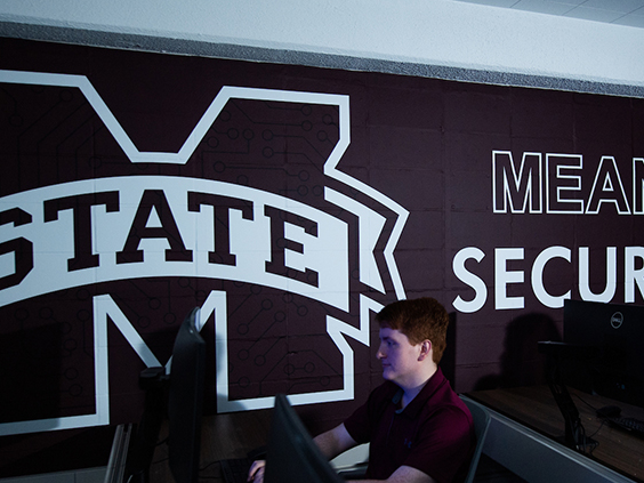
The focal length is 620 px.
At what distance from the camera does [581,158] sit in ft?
11.8

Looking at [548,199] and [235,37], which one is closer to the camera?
[235,37]

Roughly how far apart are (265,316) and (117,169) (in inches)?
38.4

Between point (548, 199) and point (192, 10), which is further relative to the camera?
point (548, 199)

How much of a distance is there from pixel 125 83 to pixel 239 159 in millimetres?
605

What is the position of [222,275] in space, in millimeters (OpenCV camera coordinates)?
(-475, 171, 3119)

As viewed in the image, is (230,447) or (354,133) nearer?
(230,447)

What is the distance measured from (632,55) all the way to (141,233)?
2899 mm

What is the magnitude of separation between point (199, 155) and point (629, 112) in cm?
261

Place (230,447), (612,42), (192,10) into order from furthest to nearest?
(612,42) > (192,10) > (230,447)

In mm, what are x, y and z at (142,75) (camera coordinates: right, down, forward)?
(-824, -772, 3072)

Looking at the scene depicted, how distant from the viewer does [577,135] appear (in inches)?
141

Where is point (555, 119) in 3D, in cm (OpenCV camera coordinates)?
(140, -73, 356)

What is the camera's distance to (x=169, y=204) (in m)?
3.06

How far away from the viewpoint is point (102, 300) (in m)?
3.00

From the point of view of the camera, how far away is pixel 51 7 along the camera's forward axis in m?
2.80

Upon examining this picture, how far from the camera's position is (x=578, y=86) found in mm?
3535

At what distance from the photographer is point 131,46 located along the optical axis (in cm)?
304

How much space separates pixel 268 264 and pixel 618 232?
2158 millimetres

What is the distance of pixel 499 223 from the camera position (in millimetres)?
3476

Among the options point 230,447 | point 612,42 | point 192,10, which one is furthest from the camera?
point 612,42

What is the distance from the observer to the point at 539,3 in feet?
10.5

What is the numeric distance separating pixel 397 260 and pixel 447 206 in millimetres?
425
